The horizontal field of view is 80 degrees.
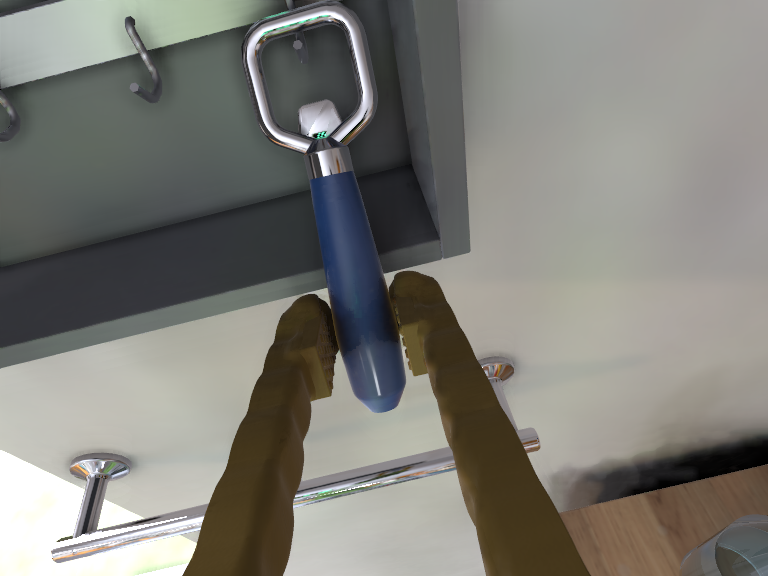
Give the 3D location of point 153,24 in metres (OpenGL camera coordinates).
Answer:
(-0.077, 0.088, -0.154)

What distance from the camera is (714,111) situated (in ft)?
0.793

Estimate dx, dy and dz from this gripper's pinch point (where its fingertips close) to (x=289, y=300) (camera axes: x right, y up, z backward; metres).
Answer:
(-0.053, 0.003, -0.122)

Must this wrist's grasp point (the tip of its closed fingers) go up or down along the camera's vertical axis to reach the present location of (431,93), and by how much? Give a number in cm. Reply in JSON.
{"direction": "up", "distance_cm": 6.8}

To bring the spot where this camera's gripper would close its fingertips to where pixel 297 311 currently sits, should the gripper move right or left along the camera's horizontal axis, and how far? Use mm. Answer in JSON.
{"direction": "left", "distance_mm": 23}

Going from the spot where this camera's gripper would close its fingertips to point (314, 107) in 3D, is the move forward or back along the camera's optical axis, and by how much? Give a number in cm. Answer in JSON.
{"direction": "back", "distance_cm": 2.1}

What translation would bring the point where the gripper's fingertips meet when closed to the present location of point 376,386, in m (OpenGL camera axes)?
(0.005, -0.024, 0.008)

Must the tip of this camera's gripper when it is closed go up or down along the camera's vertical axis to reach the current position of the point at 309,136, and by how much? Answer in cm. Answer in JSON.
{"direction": "up", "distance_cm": 6.2}

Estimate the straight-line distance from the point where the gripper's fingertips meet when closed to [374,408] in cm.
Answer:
3.4

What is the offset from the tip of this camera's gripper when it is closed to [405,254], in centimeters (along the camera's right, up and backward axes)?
(1.6, 2.4, -1.0)

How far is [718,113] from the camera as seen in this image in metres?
0.243

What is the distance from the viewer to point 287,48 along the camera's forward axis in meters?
0.171

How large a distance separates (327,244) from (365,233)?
0.044 ft

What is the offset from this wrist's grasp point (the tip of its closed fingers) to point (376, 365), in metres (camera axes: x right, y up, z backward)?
(0.005, -0.017, 0.011)

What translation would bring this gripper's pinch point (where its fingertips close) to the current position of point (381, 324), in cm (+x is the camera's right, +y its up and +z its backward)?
(0.7, -0.2, 1.2)

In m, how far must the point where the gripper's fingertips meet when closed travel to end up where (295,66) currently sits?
0.099

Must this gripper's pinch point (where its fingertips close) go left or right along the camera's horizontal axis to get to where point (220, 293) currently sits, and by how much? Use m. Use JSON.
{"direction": "left", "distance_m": 0.057}

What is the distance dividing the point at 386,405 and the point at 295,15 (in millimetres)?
134

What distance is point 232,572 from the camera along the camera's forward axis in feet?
0.230
